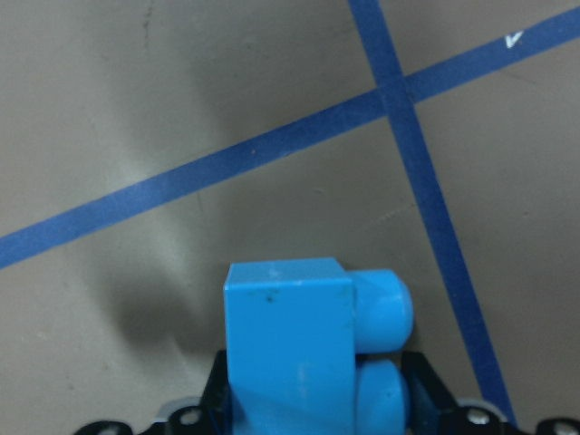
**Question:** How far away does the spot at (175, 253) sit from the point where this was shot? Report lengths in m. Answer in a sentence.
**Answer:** The depth of the spot at (175, 253) is 0.149 meters.

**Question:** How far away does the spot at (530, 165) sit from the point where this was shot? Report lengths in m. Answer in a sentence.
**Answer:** The depth of the spot at (530, 165) is 0.153 meters.

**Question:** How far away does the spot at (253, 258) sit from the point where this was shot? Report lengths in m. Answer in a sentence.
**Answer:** The depth of the spot at (253, 258) is 0.151 meters.

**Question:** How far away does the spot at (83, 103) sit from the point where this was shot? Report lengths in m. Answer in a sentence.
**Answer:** The depth of the spot at (83, 103) is 0.140 meters.

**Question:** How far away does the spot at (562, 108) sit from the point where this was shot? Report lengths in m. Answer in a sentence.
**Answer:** The depth of the spot at (562, 108) is 0.151 meters.

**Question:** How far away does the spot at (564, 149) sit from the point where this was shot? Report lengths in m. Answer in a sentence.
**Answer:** The depth of the spot at (564, 149) is 0.153 meters.

